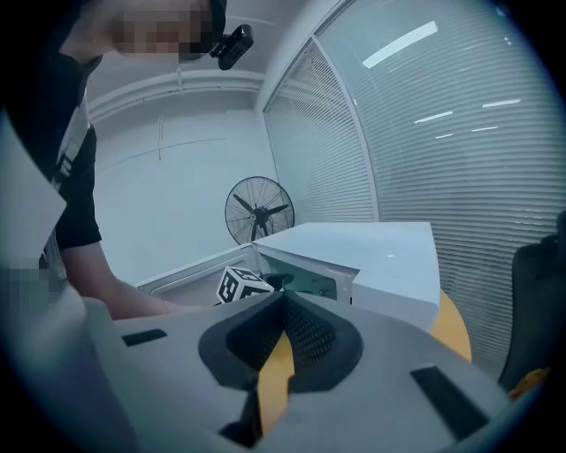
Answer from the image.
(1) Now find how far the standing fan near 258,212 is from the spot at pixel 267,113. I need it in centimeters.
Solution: Somewhere around 122.4 centimeters.
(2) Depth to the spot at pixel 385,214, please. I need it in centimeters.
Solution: About 60.7 centimeters.
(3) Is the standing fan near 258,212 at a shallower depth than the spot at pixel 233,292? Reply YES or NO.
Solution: NO
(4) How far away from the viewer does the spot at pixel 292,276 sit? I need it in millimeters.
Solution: Looks like 367 millimeters.
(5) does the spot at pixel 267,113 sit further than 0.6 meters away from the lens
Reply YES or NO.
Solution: YES
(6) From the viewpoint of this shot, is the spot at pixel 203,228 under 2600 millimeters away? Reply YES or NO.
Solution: YES
